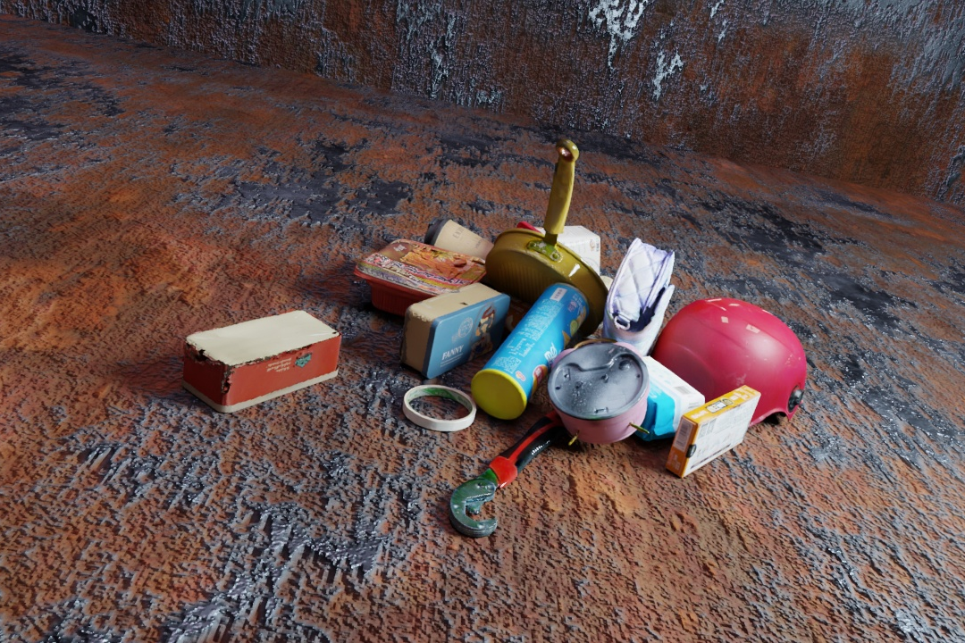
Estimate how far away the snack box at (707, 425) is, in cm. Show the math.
Edge pixels: (668, 453), (759, 401)
Physical size across the line of sight ≈ 12.6 cm
Size in the image = √((759 − 668)² + (453 − 401)²) = 105 px
Focal length ≈ 820 px
Depth = focal length × physical size ÷ size in the image = 820 × 12.6 ÷ 105 = 98.4 cm
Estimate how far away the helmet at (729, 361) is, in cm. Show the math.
Edge pixels: (666, 324), (802, 398)
Physical size across the line of sight ≈ 21.8 cm
Size in the image = √((802 − 666)² + (398 − 324)²) = 155 px
Depth = focal length × physical size ÷ size in the image = 820 × 21.8 ÷ 155 = 115.3 cm
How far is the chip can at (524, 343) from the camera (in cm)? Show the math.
Edge pixels: (581, 292), (483, 410)
Physical size across the line of sight ≈ 19.4 cm
Size in the image = √((581 − 483)² + (410 − 292)²) = 153 px
Depth = focal length × physical size ÷ size in the image = 820 × 19.4 ÷ 153 = 104.0 cm
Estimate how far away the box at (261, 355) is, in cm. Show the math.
Edge pixels: (182, 379), (340, 343)
Physical size across the line of sight ≈ 18.6 cm
Size in the image = √((340 − 182)² + (379 − 343)²) = 162 px
Depth = focal length × physical size ÷ size in the image = 820 × 18.6 ÷ 162 = 94.1 cm
